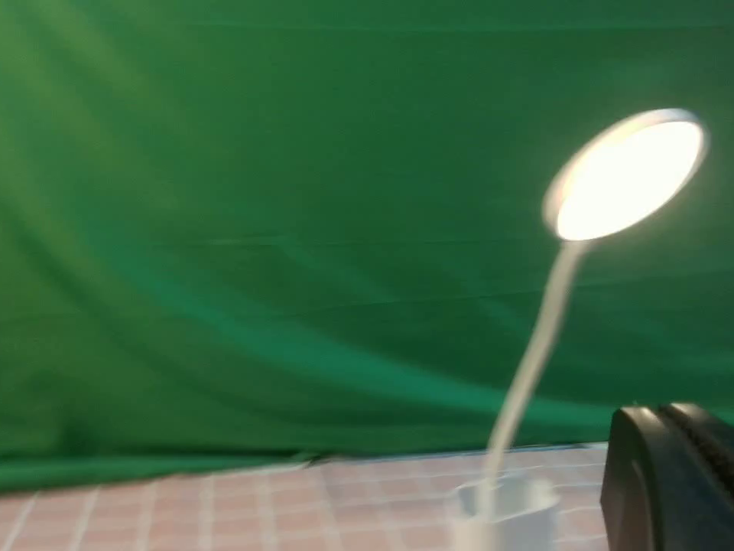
Measured from the camera, the surface at <383, 298> is 26 in away.
Measured point to point, the surface at <605, 341> and the surface at <13, 83> are 24 in apart.
From where the picture was taken, the surface at <668, 355> is about 28 in away.
In camera coordinates, the surface at <84, 136> has a depth of 24 in.
As the crow flies, the surface at <209, 63> to the surface at <355, 39> is 5 in.
In camera coordinates, the surface at <13, 83> has a depth of 23 in.
